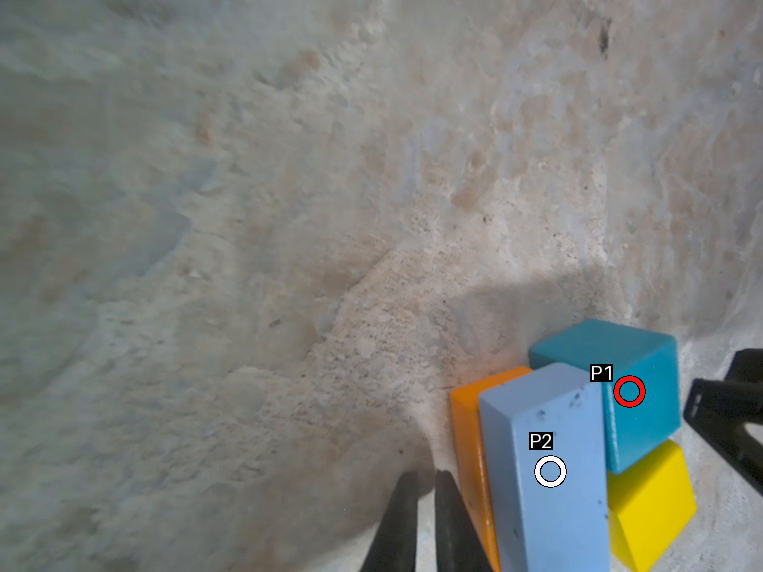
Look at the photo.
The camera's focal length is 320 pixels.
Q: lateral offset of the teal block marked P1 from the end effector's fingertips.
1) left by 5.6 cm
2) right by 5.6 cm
2) right by 5.6 cm
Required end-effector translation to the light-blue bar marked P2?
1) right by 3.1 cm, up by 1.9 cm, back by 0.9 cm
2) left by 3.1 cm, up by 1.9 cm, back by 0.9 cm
1) right by 3.1 cm, up by 1.9 cm, back by 0.9 cm
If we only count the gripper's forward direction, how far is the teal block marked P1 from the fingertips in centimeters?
0.5 cm
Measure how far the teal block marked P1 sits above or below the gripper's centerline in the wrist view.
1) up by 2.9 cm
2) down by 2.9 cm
1) up by 2.9 cm
